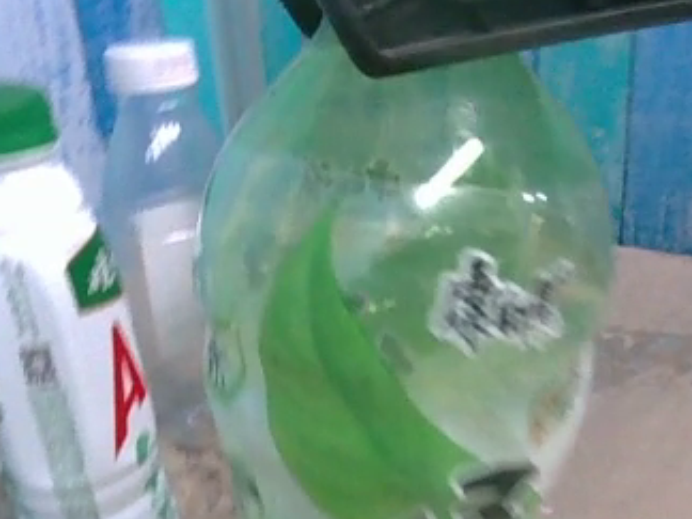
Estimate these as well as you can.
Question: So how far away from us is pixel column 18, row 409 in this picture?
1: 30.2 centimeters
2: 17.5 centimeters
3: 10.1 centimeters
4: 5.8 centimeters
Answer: 1: 30.2 centimeters

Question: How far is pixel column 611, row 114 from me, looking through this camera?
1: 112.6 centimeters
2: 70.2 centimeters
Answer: 2: 70.2 centimeters

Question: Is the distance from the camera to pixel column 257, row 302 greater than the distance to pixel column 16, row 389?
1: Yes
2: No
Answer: 2: No

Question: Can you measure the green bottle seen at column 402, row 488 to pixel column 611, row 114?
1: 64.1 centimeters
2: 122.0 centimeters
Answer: 1: 64.1 centimeters

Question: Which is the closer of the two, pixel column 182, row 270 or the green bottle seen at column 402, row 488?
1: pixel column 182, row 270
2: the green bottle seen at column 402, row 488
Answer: 2: the green bottle seen at column 402, row 488

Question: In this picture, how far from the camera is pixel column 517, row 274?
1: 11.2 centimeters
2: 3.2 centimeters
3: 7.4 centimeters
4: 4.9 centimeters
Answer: 1: 11.2 centimeters

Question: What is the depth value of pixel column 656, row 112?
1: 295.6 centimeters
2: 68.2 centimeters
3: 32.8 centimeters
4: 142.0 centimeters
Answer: 2: 68.2 centimeters

